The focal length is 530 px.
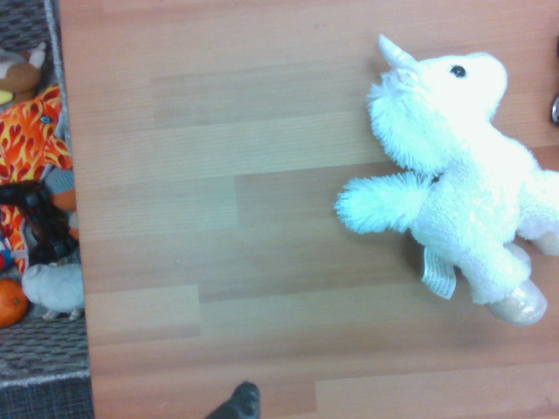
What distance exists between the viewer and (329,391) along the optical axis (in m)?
0.416

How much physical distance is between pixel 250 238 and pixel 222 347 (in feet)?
0.291

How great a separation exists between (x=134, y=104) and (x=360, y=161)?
18.2 centimetres

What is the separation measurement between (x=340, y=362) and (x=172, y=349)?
0.132m

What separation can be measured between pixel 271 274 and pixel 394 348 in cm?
11.2

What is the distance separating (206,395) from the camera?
0.419 metres

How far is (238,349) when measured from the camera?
41.7 centimetres

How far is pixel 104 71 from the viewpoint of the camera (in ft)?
1.375

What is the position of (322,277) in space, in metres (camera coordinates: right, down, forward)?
(0.034, 0.053, 0.416)

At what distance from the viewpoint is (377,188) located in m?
0.390

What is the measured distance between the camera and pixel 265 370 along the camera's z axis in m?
0.418

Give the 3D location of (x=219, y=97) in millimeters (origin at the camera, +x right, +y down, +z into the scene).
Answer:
(-47, -88, 415)

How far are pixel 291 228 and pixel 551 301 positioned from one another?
0.209m

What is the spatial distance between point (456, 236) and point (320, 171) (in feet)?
0.371

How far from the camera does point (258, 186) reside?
0.415 meters

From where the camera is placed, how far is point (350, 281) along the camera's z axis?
41.6cm

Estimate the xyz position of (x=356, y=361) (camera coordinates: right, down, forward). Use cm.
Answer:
(6.1, 11.9, 41.6)

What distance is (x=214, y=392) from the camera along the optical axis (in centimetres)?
41.9
